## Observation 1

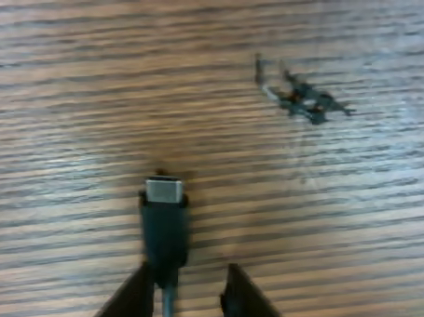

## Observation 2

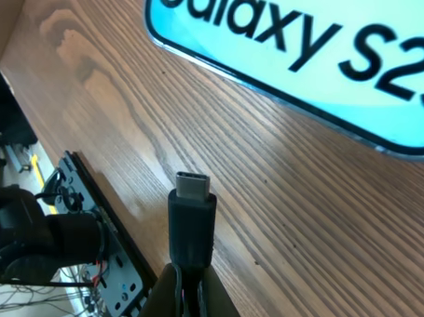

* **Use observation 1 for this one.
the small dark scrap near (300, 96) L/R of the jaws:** right
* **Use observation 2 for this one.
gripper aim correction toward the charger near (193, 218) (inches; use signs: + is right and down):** (0, -1)
